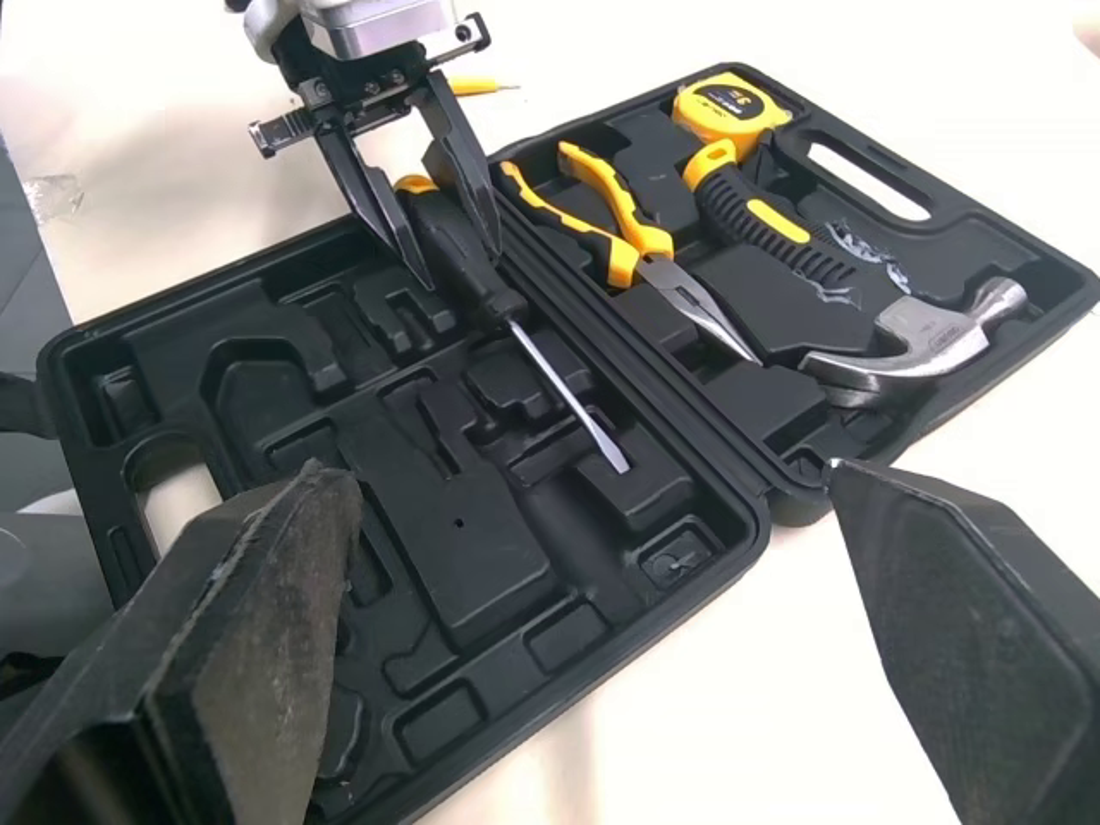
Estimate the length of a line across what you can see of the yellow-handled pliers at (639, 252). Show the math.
True span ≈ 3.5 cm
Opposite edges: (612, 285), (660, 228)
Span in pixels = √((660 - 612)² + (285 - 228)²) = 75 px
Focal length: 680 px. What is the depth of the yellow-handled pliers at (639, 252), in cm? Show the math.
Depth = focal length · true span / span in pixels = 680 · 3.5 / 75 = 31.7 cm
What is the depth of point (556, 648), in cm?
21.9
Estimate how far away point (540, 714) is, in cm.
19.4
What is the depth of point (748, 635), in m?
0.231
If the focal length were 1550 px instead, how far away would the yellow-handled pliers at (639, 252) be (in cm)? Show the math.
Depth = focal length · true span / span in pixels = 1550 · 3.5 / 75 = 72.3 cm
